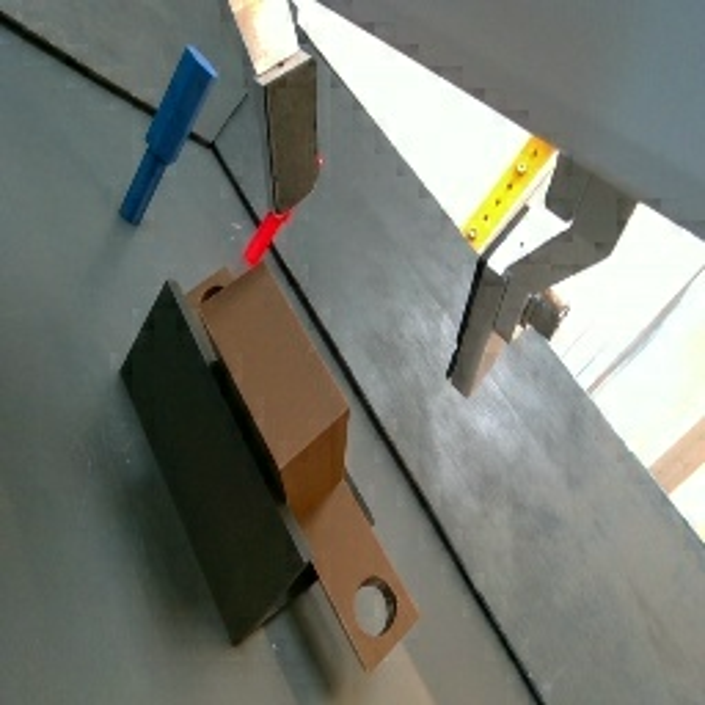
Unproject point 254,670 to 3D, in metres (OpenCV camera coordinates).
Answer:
(-0.038, 0.100, 0.181)

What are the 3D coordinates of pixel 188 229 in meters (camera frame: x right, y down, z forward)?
(-0.132, -0.080, 0.365)

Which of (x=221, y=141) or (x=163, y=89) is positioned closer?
(x=163, y=89)

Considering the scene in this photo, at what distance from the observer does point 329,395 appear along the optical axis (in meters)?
0.15

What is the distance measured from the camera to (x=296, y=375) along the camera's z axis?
0.16 m

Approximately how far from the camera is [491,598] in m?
0.35

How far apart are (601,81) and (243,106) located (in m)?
0.54

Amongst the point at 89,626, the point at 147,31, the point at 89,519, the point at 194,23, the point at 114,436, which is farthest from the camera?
the point at 194,23

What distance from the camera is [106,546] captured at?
16.5 centimetres

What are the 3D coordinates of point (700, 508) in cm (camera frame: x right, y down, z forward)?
(57.8, 18.5, 69.3)

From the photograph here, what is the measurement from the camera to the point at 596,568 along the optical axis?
1.210 ft

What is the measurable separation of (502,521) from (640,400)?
0.34 m

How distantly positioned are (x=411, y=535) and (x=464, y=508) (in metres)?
0.07

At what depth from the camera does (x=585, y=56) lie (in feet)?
0.24

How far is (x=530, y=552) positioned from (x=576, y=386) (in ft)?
0.47

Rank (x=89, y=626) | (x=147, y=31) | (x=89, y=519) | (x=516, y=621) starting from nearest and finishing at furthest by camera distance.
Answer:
(x=89, y=626), (x=89, y=519), (x=516, y=621), (x=147, y=31)

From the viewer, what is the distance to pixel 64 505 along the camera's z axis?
6.42 inches

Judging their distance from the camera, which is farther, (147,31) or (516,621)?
(147,31)

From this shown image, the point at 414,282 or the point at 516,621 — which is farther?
the point at 414,282

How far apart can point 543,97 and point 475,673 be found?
0.30 metres

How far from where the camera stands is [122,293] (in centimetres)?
25.7

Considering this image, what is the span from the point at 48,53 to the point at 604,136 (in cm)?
44.4

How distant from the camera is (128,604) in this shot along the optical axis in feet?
0.52
